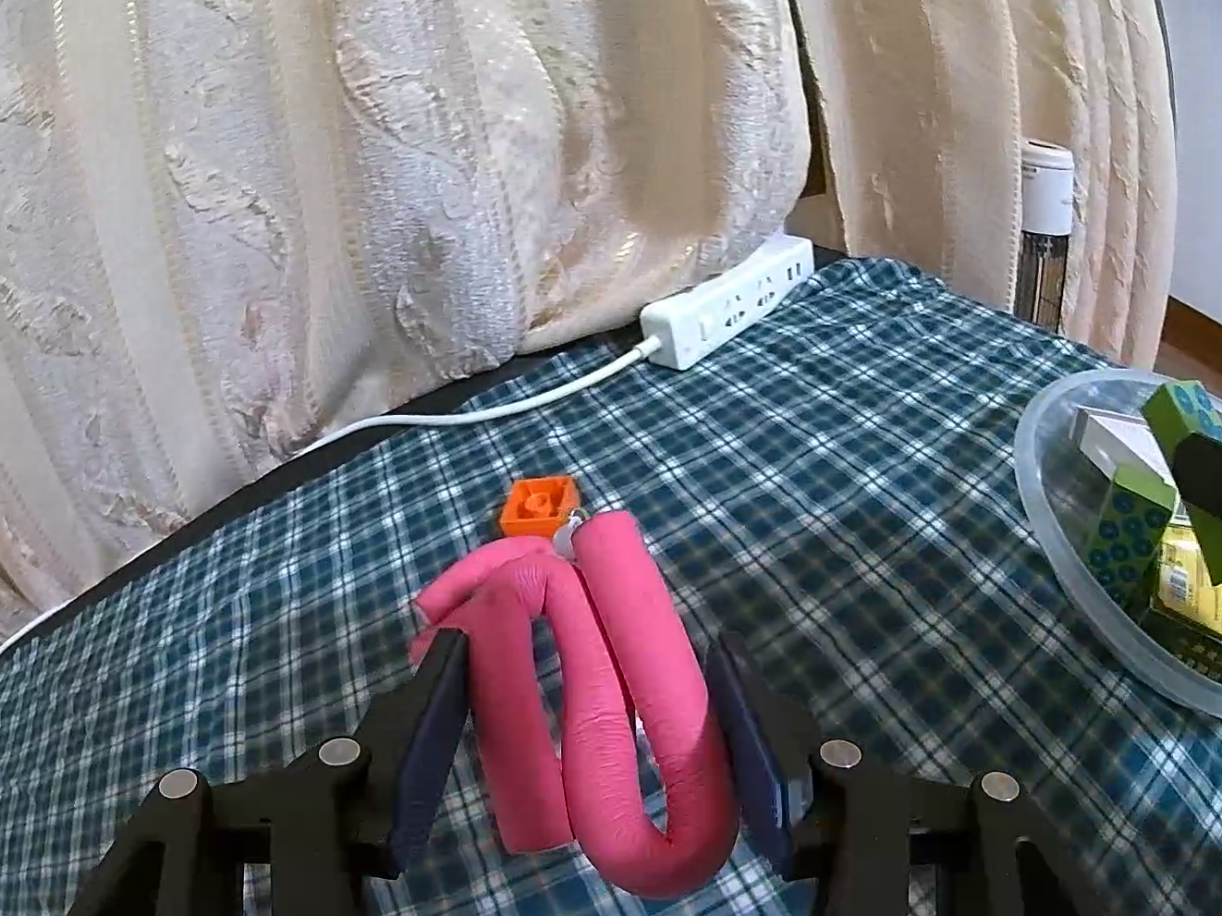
**A gripper starting at the camera moves straight at a fixed speed. Which of the orange brick at column 539, row 506 or the folded pink foam tube takes less time to reach?**
The folded pink foam tube

**Does `assert z(the folded pink foam tube) <= z(the orange brick at column 539, row 506)` pass, with z the distance along the camera's optical axis?**
Yes

